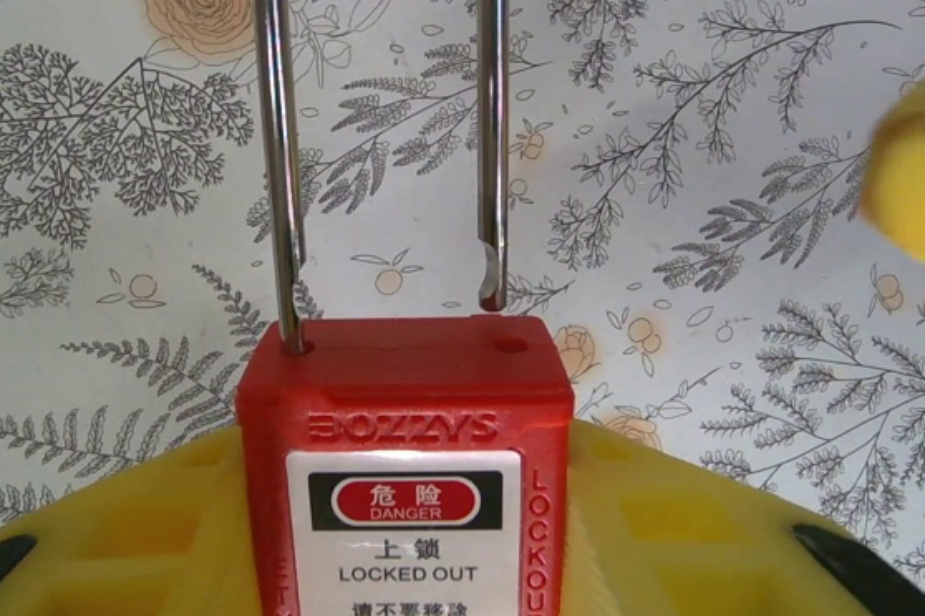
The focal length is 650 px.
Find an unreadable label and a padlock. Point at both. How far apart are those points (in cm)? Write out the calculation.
Unreadable label: pixel (406, 535), depth: about 7.5 cm
Padlock: pixel (406, 437), depth: about 7.2 cm
Difference in the image plane: about 1.3 cm
Depth difference = 7.5 - 7.2 = 0.3 cm
Straight-line distance = sqrt(difference in the image plane^2 + depth difference^2) = sqrt(1.3^2 + 0.3^2) = 1.3 cm
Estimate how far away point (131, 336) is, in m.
0.189
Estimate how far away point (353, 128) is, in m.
0.202
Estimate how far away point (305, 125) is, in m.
0.200
